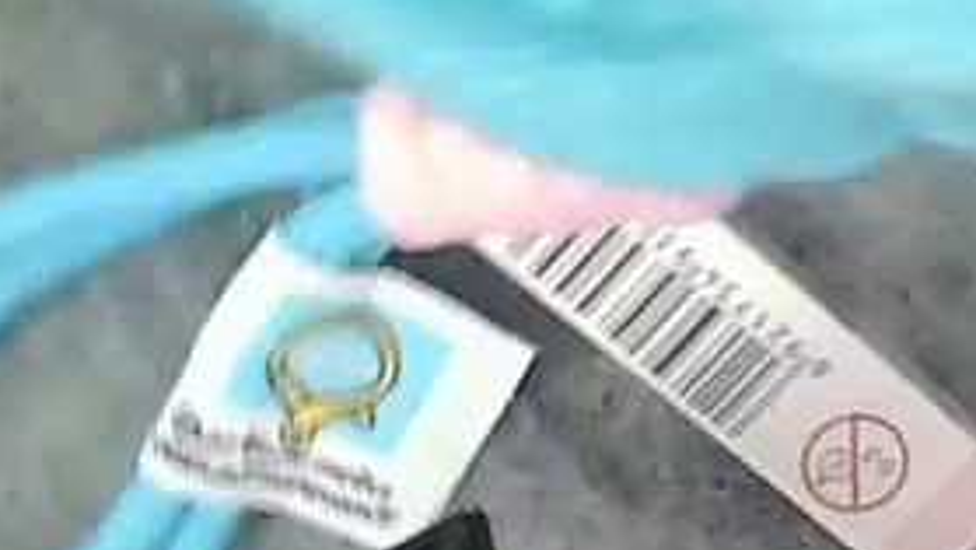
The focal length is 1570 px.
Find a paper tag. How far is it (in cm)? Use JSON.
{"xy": [760, 401], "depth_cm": 14.5}
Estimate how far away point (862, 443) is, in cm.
14.7
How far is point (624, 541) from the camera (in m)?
0.16
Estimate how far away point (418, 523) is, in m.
0.16
